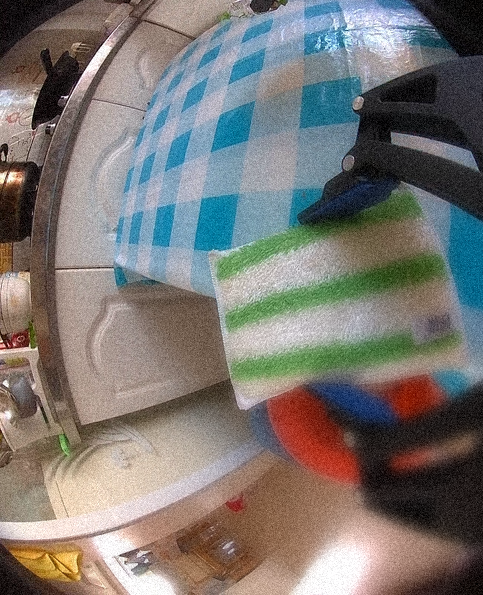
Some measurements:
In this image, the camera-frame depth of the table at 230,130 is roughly 19.2 cm.
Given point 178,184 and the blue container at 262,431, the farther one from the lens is the blue container at 262,431.
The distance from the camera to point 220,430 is 65.1 cm.
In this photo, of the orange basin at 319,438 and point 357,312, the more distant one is the orange basin at 319,438.
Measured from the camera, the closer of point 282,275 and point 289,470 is point 282,275.
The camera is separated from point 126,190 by 40.9 cm.
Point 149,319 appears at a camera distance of 54.6 cm.
